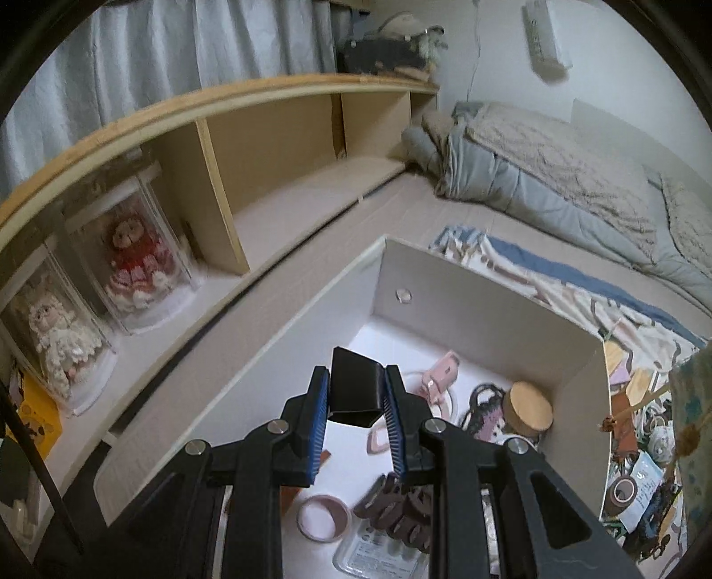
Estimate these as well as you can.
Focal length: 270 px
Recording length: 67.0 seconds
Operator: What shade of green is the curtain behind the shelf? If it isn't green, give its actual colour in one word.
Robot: Grey
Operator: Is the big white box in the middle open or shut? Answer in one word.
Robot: Open
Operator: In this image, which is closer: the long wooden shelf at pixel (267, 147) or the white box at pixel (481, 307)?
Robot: Closer: the white box
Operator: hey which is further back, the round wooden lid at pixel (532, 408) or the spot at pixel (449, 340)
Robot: The spot at pixel (449, 340) is the more distant one.
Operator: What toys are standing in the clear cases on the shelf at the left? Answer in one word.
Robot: Dolls
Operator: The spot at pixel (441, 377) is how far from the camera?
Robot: I'd estimate 24.5 cm.
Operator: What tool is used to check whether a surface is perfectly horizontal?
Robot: A spirit level
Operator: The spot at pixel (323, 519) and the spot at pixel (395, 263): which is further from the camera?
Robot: The spot at pixel (395, 263) is the farther one.
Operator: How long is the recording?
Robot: 67.0 seconds
